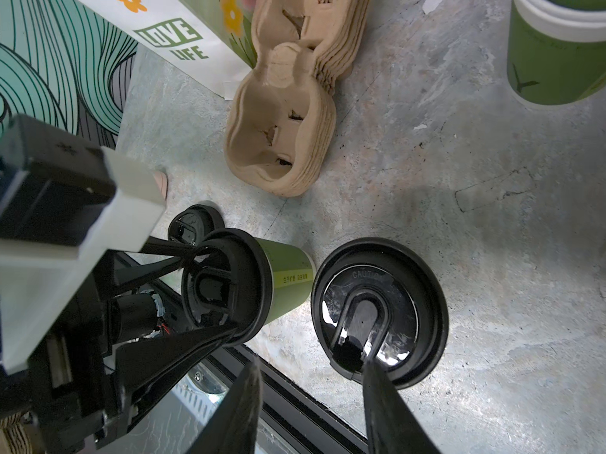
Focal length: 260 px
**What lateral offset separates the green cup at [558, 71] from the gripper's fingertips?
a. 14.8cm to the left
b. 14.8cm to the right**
b

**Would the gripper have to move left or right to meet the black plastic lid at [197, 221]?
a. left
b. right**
a

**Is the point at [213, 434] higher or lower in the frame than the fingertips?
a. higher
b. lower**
b

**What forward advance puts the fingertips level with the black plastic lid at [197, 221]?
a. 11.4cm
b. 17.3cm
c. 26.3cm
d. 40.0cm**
c

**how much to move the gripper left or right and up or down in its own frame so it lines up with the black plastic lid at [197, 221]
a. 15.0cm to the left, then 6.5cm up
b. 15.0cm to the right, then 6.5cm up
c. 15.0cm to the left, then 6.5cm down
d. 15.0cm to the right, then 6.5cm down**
c

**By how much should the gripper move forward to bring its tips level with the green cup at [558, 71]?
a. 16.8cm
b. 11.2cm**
b

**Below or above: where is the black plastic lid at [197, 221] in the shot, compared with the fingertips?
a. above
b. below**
a

